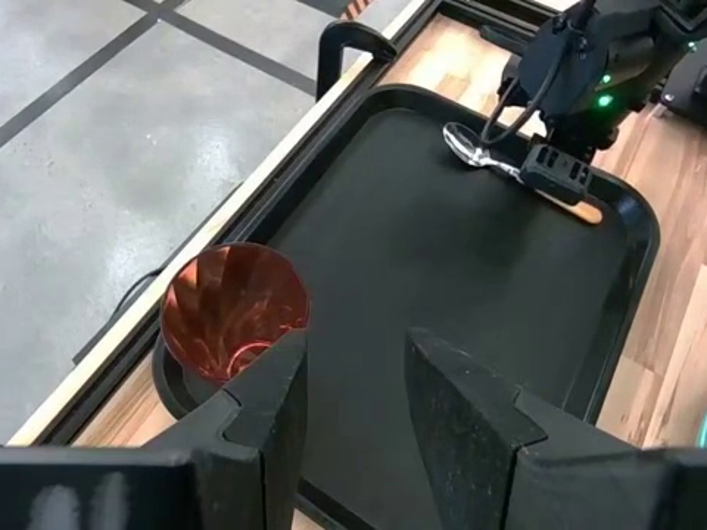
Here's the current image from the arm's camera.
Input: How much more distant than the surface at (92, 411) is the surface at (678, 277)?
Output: about 0.134 m
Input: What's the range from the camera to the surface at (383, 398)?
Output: about 0.420 m
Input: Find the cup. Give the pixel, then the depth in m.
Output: (236, 311), 0.340 m
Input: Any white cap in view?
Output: no
